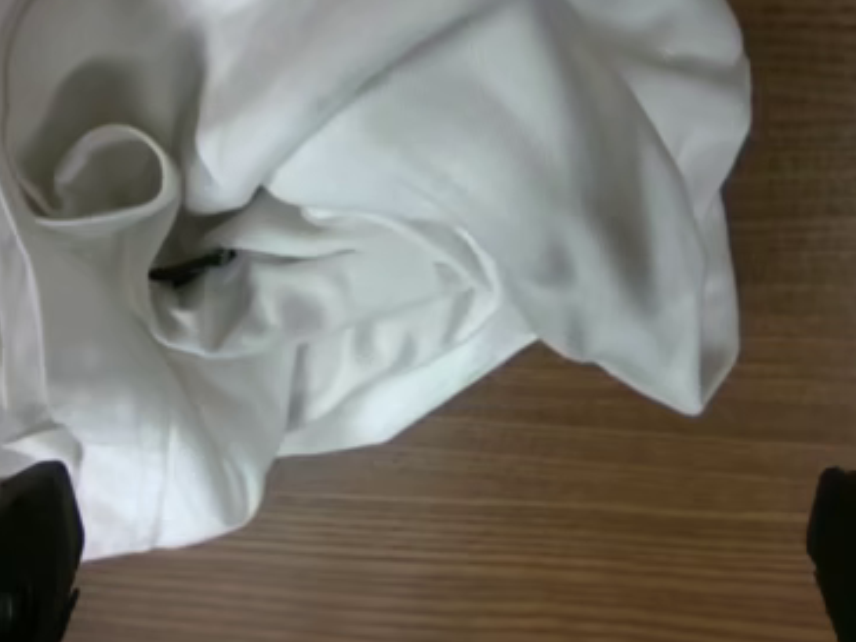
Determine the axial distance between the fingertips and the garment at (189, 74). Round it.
approximately 0.09 meters
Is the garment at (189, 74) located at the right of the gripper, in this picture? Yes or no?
no
